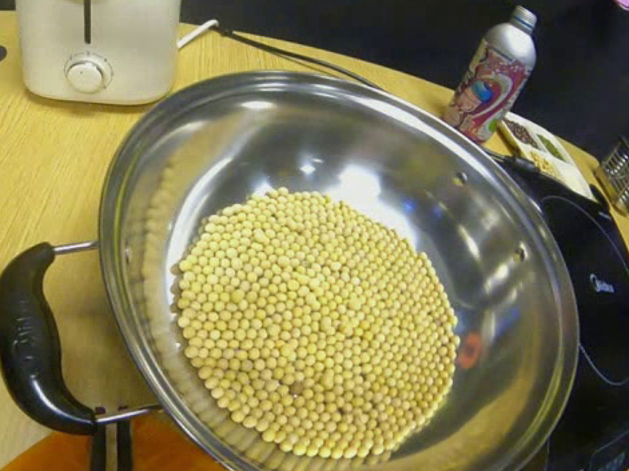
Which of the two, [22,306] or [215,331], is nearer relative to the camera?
[22,306]

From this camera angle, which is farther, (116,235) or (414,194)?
(414,194)

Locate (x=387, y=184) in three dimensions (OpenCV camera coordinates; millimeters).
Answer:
(51, -37, 284)

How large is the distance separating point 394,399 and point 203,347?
9.7 cm

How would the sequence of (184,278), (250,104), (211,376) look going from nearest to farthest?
(211,376)
(184,278)
(250,104)

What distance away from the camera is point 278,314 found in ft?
0.69

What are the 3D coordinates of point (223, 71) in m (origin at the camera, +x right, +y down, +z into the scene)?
(-0.073, -0.174, 0.368)

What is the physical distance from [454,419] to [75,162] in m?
0.28

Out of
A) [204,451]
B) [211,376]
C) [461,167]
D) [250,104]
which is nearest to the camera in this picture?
[204,451]

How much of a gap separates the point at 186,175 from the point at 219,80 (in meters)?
0.06

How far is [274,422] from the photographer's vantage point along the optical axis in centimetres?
16.8

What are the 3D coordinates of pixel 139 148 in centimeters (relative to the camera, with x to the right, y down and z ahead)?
(-7.4, -4.4, 17.2)

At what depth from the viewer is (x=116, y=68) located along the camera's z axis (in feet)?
0.80

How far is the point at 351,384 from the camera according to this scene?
0.19m

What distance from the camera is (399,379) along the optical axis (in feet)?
0.68

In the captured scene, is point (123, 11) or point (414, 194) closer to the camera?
point (123, 11)

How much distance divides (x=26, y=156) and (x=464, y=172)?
286mm

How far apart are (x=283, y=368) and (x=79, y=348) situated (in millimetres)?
94

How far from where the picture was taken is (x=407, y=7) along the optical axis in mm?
553

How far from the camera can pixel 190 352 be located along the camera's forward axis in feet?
0.58

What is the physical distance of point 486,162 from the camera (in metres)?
0.27

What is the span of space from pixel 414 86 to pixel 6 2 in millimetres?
538

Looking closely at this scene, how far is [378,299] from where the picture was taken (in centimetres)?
24.1
